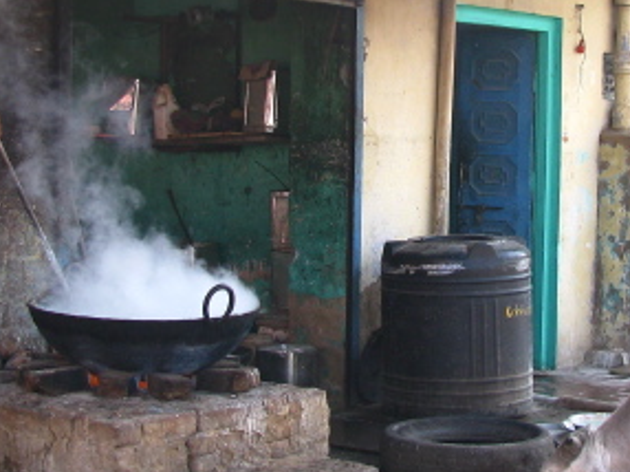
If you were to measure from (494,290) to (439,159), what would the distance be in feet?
5.17

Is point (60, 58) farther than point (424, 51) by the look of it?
No

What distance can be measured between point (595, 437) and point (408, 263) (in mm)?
2395

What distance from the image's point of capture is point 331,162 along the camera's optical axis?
814cm

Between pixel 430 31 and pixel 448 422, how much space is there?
9.43 feet

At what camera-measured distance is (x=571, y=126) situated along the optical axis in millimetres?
9760

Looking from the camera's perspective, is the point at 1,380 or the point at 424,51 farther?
the point at 424,51

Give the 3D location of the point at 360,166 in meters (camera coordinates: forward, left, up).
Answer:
(8.04, -0.26, 0.40)

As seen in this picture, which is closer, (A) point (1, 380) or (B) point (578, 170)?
(A) point (1, 380)

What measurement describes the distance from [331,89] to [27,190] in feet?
7.37

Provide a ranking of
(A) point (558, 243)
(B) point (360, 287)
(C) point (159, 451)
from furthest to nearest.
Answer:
(A) point (558, 243), (B) point (360, 287), (C) point (159, 451)

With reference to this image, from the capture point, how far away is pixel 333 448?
291 inches

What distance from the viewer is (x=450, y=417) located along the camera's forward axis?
672 cm

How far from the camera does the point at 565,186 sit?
9.74 meters

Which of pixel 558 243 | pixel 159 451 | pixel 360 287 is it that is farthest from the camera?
pixel 558 243

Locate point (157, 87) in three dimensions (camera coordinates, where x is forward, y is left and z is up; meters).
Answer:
(8.62, 0.95, 0.90)

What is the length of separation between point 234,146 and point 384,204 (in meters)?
1.02

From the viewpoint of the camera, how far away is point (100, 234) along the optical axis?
702 centimetres

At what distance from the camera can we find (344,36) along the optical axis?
26.2 ft

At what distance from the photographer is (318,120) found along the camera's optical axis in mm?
8208

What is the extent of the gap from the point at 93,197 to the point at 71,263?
0.63m

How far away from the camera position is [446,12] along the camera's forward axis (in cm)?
859

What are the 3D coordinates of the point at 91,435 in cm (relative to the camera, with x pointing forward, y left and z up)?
(551, 85, -76)
